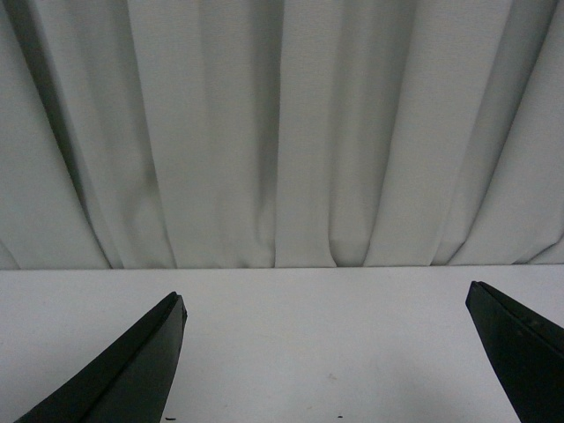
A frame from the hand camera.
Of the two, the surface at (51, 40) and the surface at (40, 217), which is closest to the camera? The surface at (51, 40).
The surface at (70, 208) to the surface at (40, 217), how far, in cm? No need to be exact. 5 centimeters.
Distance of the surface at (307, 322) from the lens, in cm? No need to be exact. 42 centimeters.
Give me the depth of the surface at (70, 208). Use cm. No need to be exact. 44 centimeters.
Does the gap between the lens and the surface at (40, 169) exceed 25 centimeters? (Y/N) Y.
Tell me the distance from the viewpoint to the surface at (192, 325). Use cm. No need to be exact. 42 centimeters.
